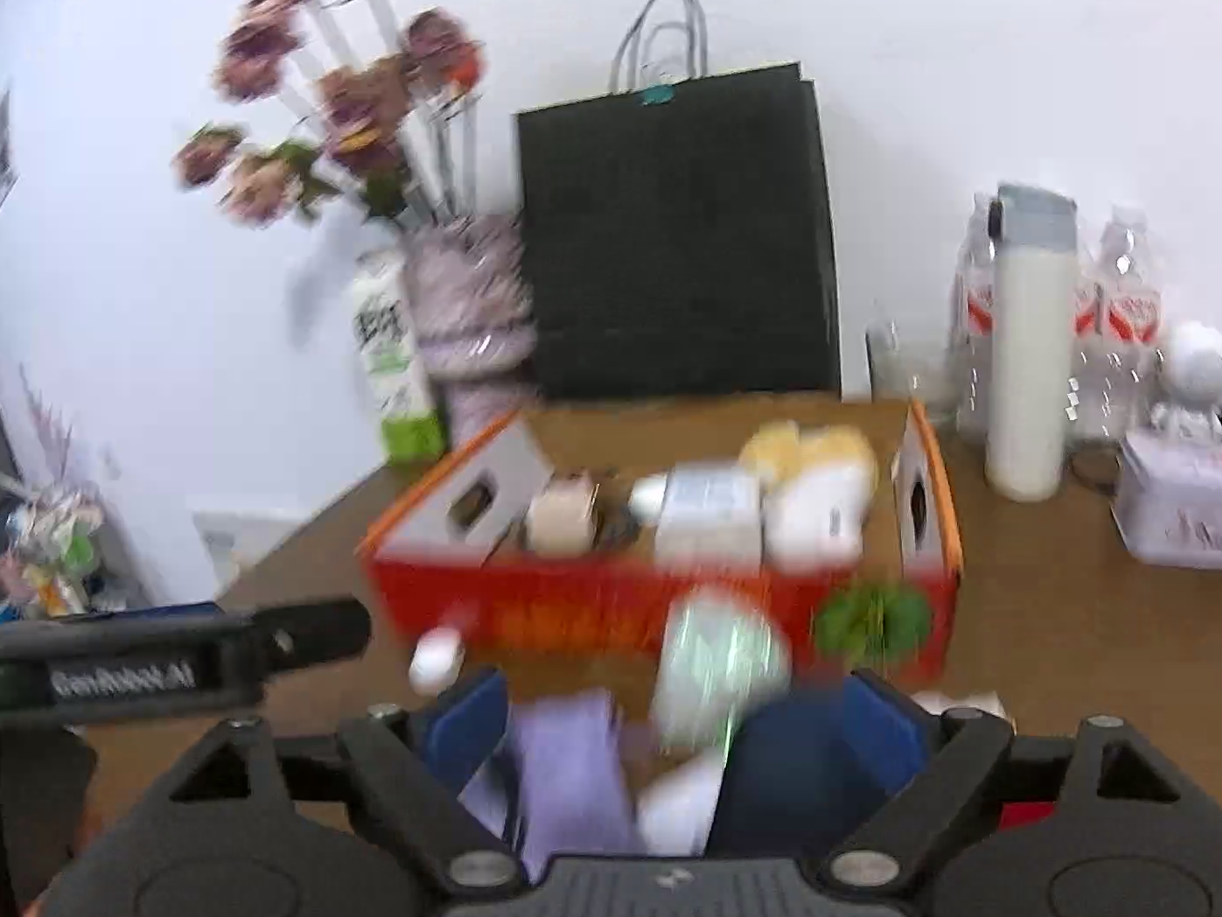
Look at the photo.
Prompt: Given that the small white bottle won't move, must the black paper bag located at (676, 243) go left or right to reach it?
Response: Left

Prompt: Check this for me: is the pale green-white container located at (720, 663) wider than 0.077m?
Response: Nope

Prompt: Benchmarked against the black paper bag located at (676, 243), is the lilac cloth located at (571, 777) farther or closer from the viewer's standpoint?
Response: Closer

